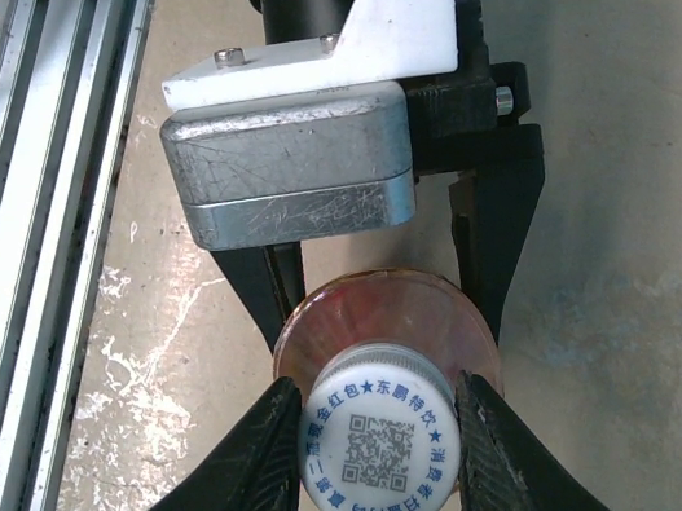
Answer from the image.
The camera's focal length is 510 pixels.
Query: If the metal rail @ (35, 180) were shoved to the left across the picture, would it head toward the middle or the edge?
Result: the edge
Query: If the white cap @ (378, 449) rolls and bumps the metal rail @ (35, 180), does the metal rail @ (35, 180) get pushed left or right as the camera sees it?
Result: left
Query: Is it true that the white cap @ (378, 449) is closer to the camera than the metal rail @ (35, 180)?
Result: yes
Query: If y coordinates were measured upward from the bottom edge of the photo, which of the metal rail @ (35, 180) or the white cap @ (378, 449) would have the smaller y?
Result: the white cap
